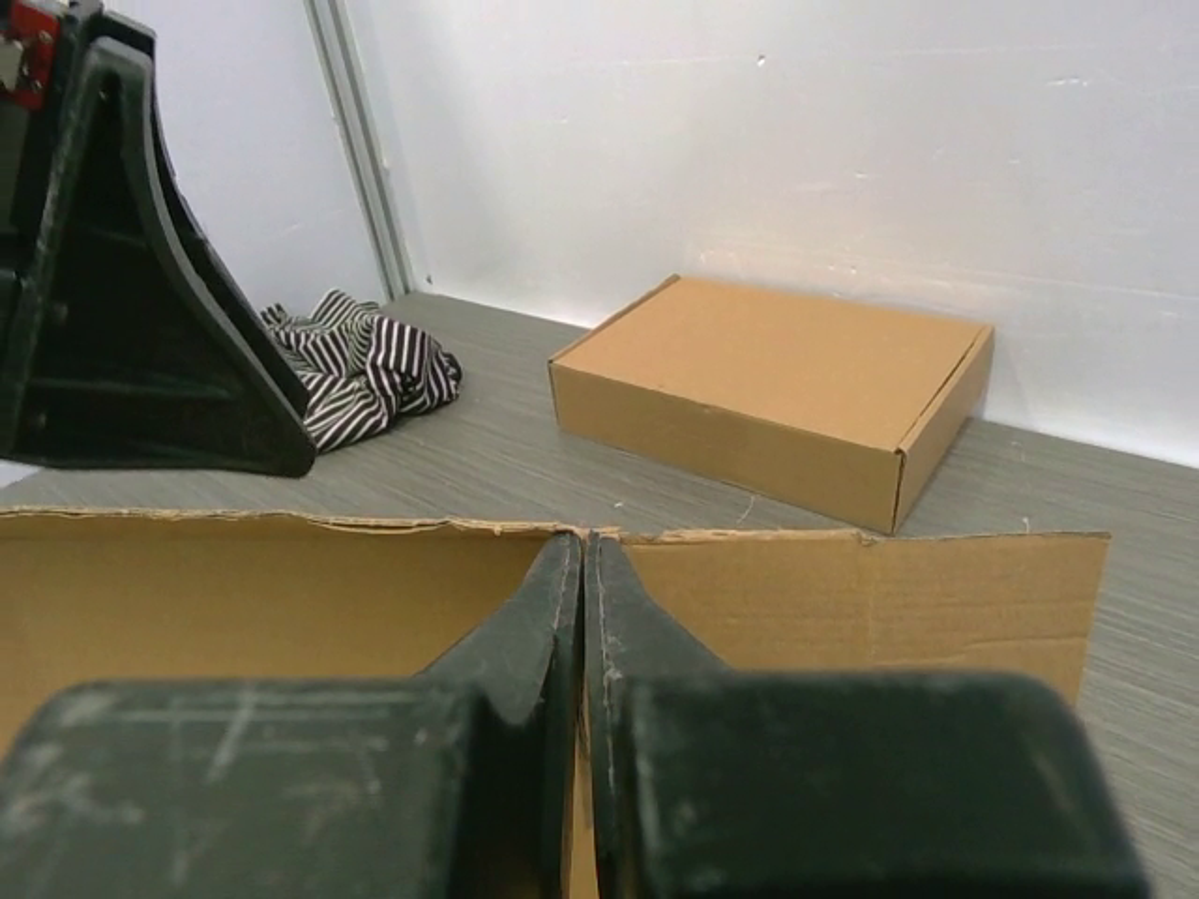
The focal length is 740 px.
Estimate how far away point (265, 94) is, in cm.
73.7
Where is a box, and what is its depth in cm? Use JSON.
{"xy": [821, 403], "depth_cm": 45.3}
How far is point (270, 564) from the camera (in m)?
0.197
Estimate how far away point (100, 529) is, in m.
0.196
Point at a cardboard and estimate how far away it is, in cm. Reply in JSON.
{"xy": [109, 594], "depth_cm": 20.6}
